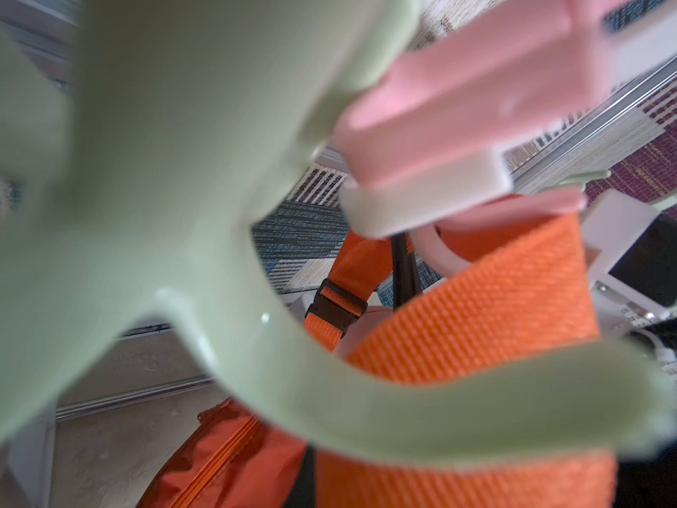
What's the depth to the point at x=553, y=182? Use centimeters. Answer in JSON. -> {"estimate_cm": 59.3}
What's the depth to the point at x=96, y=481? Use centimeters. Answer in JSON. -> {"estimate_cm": 32.3}
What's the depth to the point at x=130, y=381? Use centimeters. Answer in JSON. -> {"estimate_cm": 38.6}
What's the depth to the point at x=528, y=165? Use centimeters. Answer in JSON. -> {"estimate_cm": 60.4}
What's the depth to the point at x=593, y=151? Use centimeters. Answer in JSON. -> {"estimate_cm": 54.4}
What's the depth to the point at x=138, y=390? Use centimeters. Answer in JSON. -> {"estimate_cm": 38.4}
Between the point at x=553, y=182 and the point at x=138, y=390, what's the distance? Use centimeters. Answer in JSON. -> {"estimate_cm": 81.6}
